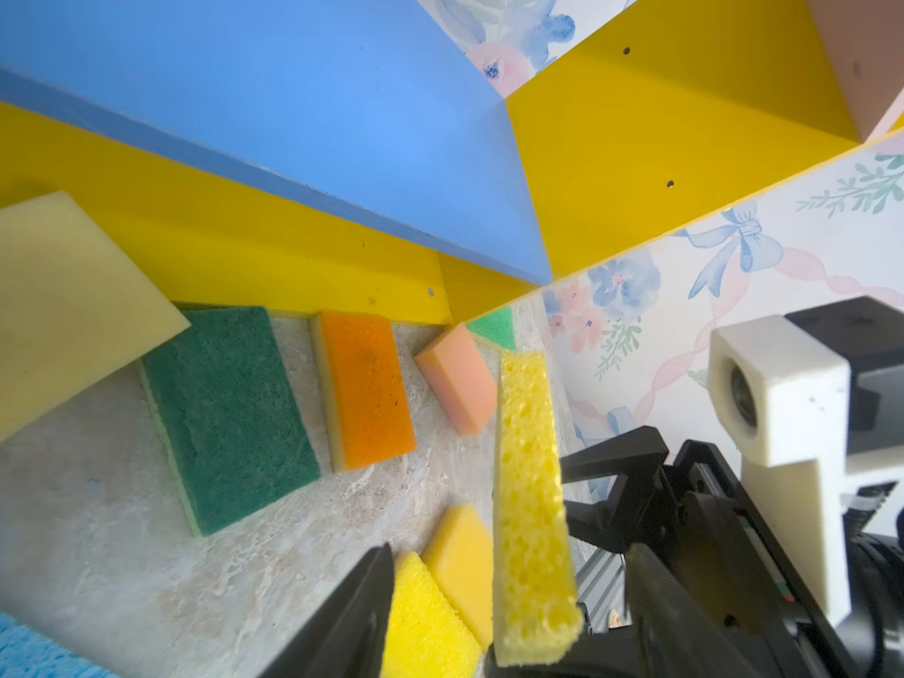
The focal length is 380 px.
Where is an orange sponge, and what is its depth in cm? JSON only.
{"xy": [369, 422], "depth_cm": 30.3}
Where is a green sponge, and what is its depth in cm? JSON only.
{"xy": [222, 403], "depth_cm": 22.0}
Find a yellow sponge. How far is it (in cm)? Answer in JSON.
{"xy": [538, 617], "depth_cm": 7.5}
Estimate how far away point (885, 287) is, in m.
0.55
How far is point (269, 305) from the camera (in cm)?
26.8
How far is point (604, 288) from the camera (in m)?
0.77
